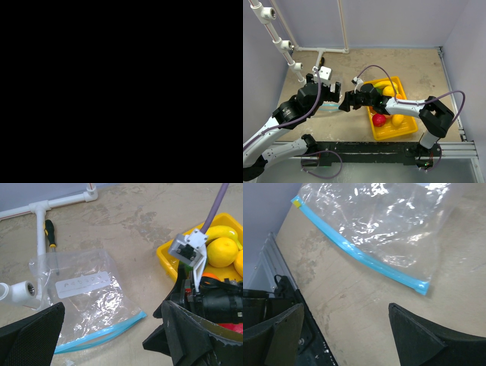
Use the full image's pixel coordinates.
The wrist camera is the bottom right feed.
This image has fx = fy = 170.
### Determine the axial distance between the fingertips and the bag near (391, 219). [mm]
169 mm.

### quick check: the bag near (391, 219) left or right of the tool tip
Right.

